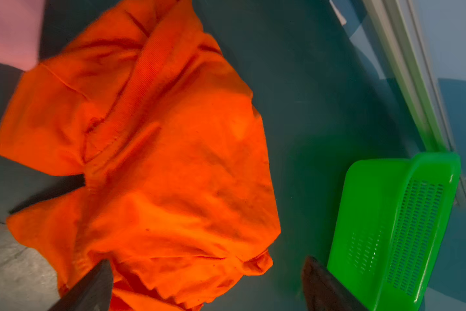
Would a person facing the camera need to reach to their left to get the orange t-shirt at (x=134, y=111)?
A. no
B. yes
=> A
Suppose the arm on whichever side of the frame is closer handles the green basket at (x=398, y=194). Is that the left-side arm?
A. yes
B. no
=> B
